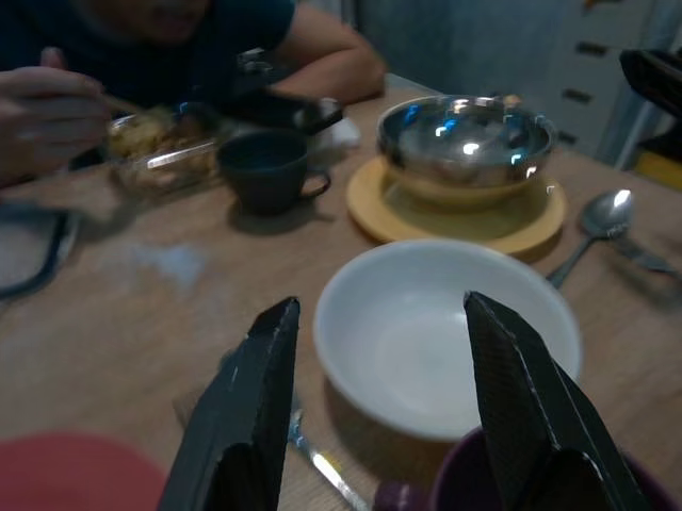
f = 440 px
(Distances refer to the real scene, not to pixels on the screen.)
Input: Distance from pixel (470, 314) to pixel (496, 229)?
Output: Approx. 0.327 meters.
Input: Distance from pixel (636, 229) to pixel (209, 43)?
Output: Approx. 0.593 meters.
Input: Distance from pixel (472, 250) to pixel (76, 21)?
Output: Approx. 0.572 meters.
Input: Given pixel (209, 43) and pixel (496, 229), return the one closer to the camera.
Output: Pixel (496, 229).
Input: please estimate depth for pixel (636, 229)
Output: Approx. 0.412 meters.
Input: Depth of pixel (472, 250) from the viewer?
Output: Approx. 0.322 meters.
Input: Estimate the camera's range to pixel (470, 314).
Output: Approx. 0.107 meters.
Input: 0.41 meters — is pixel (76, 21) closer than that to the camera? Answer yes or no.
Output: No.
